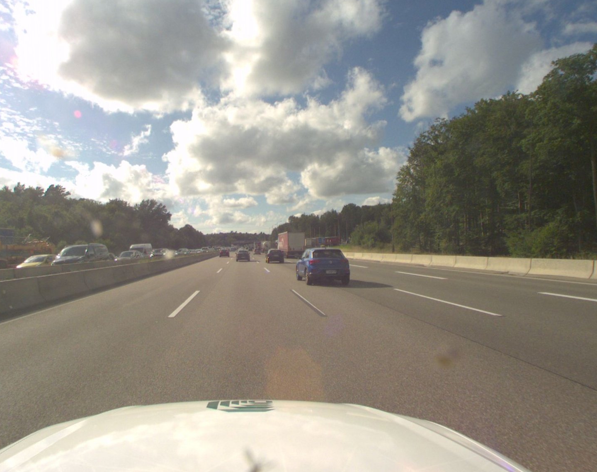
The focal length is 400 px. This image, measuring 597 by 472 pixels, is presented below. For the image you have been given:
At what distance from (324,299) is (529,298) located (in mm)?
5662

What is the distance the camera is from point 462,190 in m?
76.6

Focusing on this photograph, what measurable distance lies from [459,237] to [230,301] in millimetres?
77055

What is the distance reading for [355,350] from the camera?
19.8 feet

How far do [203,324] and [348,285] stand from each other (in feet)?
28.7

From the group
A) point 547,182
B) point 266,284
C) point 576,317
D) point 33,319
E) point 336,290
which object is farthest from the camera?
point 547,182

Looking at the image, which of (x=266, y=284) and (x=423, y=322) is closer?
(x=423, y=322)

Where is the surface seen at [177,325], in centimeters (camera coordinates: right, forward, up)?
(-252, 789, -181)

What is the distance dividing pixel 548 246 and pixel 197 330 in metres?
54.5

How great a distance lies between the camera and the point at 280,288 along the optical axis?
1530 centimetres

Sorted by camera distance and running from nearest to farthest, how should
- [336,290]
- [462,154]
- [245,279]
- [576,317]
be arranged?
[576,317]
[336,290]
[245,279]
[462,154]

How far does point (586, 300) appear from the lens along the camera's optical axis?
1205cm

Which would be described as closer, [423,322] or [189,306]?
[423,322]

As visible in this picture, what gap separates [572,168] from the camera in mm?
62011

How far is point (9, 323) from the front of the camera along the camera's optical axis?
7.74m

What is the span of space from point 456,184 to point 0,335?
75916mm

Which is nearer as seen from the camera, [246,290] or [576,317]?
[576,317]

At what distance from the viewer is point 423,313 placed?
31.4ft

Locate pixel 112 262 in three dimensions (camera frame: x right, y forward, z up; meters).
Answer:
(-10.78, 21.63, -1.51)

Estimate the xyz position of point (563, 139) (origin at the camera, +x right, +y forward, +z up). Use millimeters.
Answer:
(26592, 46992, 9774)

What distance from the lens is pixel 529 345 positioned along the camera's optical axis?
6.66 metres

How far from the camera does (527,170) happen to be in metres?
64.1

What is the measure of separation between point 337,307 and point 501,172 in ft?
205
